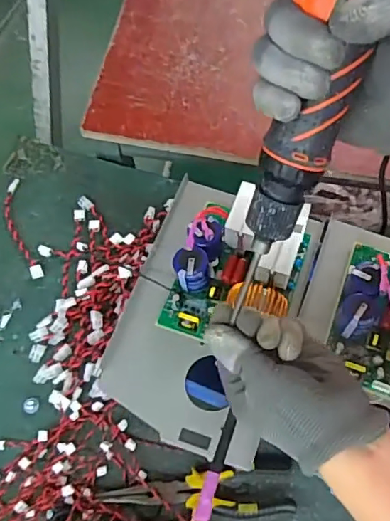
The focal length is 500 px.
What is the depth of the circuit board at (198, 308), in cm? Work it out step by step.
Edge pixels: (246, 182), (194, 337)
Real span ≈ 16.2 cm
Span in the image = √((246 − 194)² + (337 − 182)²) = 163 px
Depth = focal length × real span ÷ span in the image = 500 × 16.2 ÷ 163 = 49.7 cm
